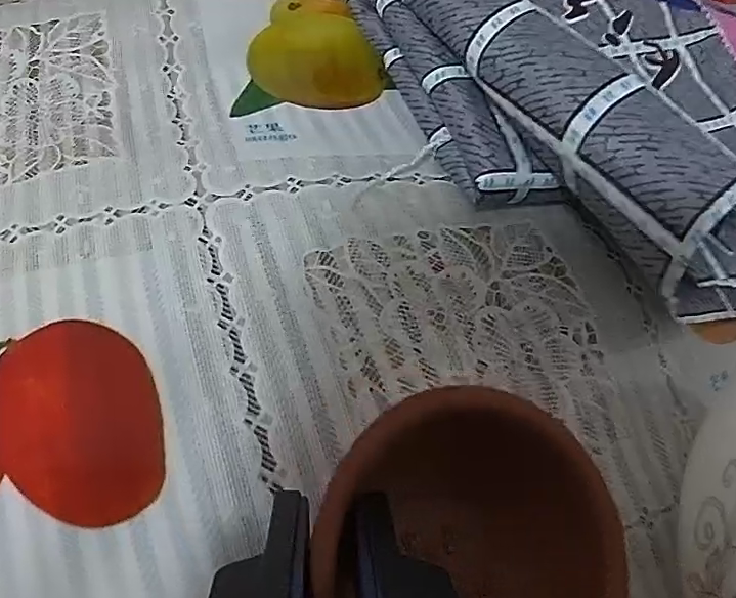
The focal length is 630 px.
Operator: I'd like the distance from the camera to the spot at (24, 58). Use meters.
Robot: 0.19 meters from the camera.
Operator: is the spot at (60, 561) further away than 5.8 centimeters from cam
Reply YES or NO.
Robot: YES.
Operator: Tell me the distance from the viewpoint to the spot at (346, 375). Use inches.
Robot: That's 6 inches.
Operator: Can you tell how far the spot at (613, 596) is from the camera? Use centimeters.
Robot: Estimated at 11 centimeters.
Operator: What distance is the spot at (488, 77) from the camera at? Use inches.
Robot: Roughly 7 inches.
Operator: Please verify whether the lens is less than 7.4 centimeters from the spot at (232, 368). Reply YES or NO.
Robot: NO.
